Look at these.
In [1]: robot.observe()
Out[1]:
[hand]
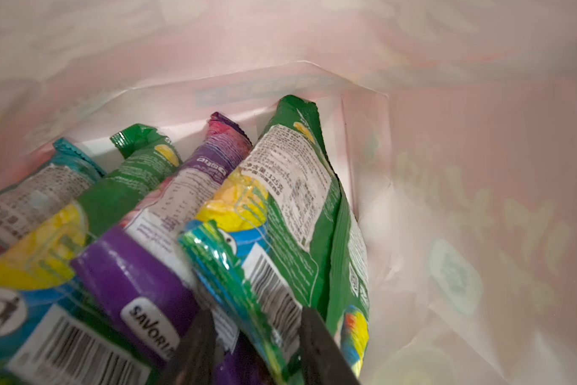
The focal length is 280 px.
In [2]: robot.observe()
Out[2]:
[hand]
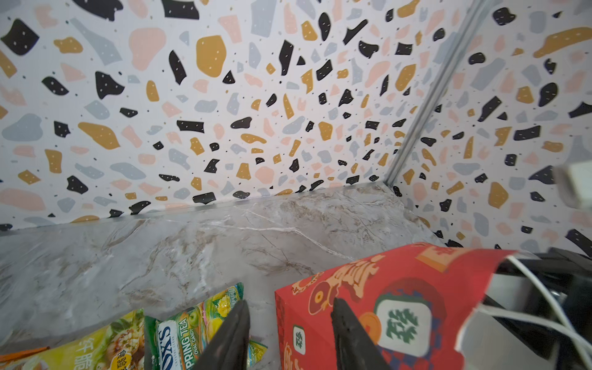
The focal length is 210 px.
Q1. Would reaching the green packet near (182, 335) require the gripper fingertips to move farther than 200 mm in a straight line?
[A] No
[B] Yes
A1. B

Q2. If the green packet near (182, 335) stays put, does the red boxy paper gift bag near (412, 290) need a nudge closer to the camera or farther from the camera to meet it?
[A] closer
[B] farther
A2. B

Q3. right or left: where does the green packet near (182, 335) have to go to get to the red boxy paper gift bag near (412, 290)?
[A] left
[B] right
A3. B

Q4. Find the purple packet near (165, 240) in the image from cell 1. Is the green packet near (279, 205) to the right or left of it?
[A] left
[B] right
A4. B

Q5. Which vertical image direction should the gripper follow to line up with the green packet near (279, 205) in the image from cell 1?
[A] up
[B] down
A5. A

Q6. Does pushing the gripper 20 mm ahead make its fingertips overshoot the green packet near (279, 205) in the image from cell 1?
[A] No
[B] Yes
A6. A

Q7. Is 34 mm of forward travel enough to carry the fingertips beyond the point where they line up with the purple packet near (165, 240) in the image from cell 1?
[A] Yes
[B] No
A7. A

